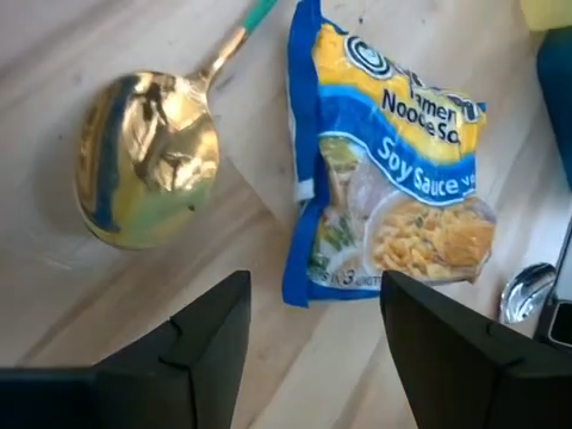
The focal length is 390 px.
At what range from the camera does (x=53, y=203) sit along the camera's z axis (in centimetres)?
10.7

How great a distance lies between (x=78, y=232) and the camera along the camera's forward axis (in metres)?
0.111

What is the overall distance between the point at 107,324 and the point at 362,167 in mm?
99

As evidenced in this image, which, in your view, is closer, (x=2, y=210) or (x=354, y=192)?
(x=2, y=210)

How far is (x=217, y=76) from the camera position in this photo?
139mm

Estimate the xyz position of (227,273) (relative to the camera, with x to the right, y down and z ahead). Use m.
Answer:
(-0.022, 0.022, 0.143)

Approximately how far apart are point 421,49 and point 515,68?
136 millimetres

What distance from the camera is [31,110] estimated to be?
0.340ft

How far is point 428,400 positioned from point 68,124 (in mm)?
116

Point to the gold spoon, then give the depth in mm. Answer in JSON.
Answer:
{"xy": [144, 155], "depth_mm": 99}

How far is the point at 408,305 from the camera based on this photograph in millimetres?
88

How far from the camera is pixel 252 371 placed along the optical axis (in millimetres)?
151

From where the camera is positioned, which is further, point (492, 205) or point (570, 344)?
point (570, 344)

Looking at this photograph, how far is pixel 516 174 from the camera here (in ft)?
1.017

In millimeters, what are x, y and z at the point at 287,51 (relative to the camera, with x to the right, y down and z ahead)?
(1, -63, 150)

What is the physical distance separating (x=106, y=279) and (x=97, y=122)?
47 millimetres

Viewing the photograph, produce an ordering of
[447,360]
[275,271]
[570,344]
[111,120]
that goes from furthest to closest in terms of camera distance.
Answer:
[570,344]
[275,271]
[111,120]
[447,360]

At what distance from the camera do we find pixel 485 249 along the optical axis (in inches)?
6.60
